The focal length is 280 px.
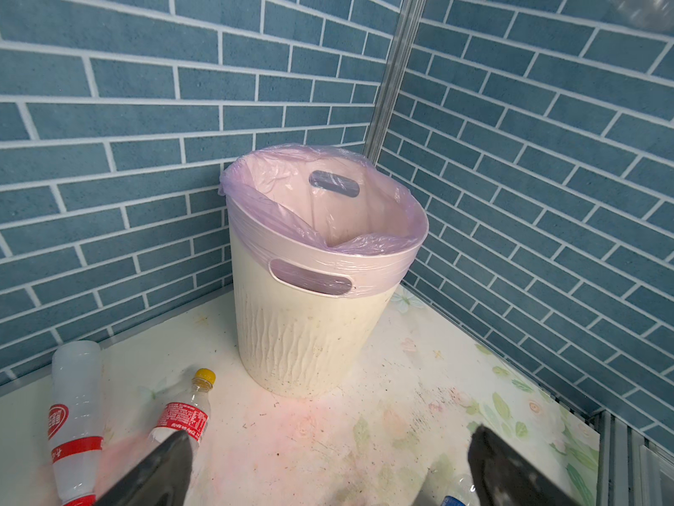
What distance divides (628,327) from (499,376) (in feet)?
0.788

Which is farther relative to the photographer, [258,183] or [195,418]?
[258,183]

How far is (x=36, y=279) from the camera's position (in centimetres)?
35.8

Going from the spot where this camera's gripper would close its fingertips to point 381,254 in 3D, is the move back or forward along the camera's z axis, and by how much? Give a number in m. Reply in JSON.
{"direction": "forward", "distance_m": 0.196}

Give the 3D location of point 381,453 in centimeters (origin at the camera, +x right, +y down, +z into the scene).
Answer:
(7.0, 29.5, 42.9)

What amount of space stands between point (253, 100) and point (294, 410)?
0.471 metres

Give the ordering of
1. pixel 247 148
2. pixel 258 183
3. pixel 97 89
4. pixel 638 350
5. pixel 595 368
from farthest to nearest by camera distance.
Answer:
1. pixel 595 368
2. pixel 638 350
3. pixel 247 148
4. pixel 258 183
5. pixel 97 89

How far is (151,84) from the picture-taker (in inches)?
13.93

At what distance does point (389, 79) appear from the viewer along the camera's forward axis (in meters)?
0.669

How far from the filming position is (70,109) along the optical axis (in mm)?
310

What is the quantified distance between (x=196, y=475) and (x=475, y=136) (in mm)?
733

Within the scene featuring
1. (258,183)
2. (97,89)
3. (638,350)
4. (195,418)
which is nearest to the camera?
(97,89)

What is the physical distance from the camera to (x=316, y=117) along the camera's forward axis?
1.909 feet

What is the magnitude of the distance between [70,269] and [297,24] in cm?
47.1

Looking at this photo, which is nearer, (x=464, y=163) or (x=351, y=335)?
(x=351, y=335)

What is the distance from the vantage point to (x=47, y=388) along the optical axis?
0.384 metres

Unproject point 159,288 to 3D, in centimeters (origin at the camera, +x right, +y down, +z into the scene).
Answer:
(-32.3, 6.2, 50.4)

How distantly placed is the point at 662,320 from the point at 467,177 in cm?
41.4

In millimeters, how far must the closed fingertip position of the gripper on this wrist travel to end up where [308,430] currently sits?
396

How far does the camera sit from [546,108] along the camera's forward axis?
52.7 centimetres

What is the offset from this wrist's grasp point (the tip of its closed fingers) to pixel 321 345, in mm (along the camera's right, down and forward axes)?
(-19, 59, 276)

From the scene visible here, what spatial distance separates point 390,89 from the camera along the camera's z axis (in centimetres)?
67.8

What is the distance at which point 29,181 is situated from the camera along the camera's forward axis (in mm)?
311

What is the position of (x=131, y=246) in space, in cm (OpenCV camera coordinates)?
(-31.6, -0.8, 43.0)

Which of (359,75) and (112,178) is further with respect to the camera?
(359,75)

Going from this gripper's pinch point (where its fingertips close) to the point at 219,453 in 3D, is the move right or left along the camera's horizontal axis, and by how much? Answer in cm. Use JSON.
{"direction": "left", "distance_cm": 16.2}

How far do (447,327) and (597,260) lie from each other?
305 mm
